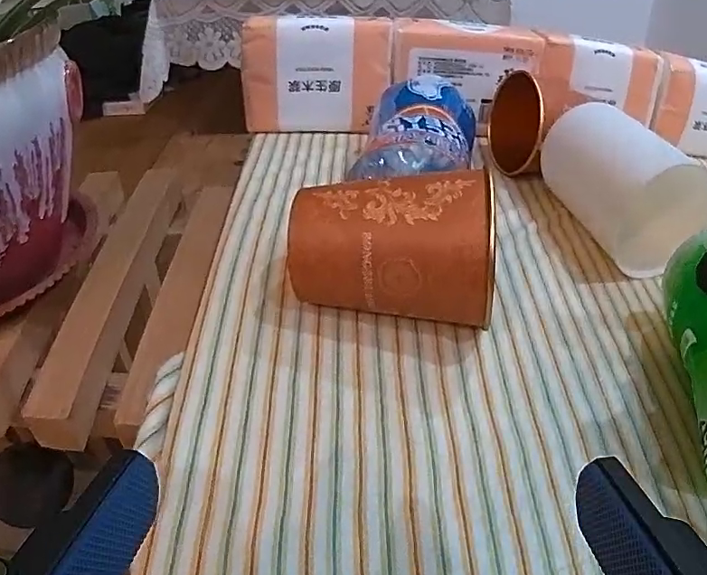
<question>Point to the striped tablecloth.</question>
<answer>(365, 450)</answer>
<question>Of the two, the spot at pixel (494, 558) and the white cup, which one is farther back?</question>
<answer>I'd go with the white cup.</answer>
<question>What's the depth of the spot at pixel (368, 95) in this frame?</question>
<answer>The camera is 39.2 cm from the spot at pixel (368, 95).</answer>
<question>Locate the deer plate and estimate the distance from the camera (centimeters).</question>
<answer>I can't see the deer plate here.</answer>
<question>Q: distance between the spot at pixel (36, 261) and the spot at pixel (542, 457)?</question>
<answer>roughly 27.4 cm</answer>
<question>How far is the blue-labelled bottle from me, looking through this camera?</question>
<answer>Looks like 27.4 cm.</answer>
